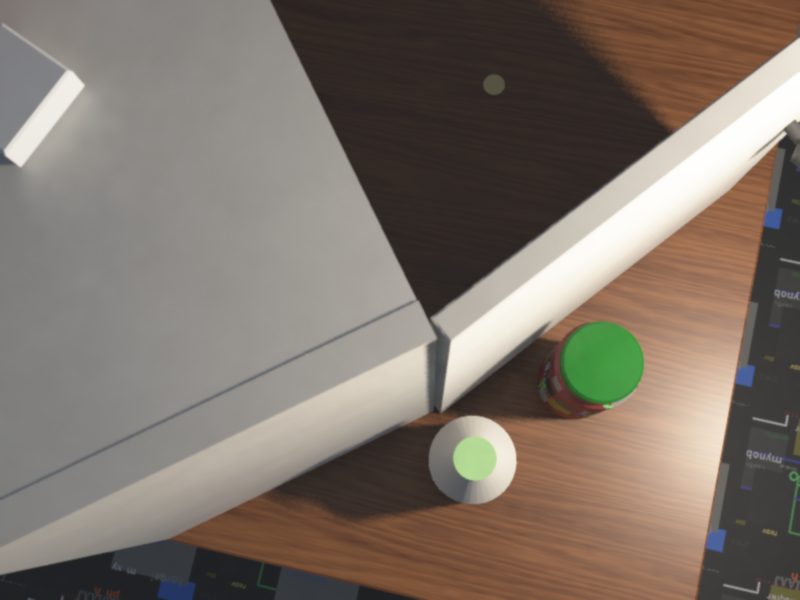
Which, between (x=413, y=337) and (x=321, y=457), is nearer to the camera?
(x=413, y=337)

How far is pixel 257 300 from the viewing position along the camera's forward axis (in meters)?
0.463

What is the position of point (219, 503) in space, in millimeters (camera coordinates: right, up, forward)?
(-130, -146, 788)

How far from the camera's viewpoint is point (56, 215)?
471 millimetres

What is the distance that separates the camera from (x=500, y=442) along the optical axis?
0.791m

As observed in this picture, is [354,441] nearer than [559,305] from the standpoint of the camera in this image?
No

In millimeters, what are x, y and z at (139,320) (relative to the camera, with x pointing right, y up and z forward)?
(-110, -9, 463)

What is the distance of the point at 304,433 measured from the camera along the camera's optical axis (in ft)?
1.919

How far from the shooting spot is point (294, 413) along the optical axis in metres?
0.478

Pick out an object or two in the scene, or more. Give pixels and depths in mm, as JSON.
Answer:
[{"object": "coin", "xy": [494, 84], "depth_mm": 961}, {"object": "block", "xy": [30, 94], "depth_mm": 460}]

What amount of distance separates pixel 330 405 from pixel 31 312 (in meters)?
0.140

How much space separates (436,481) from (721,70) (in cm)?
44.8

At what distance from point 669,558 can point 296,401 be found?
1.763 feet

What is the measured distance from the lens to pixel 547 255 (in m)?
0.462

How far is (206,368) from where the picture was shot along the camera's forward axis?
1.504ft

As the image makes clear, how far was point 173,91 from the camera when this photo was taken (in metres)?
0.479

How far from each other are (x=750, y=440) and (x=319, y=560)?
849 millimetres

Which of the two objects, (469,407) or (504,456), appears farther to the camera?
(469,407)
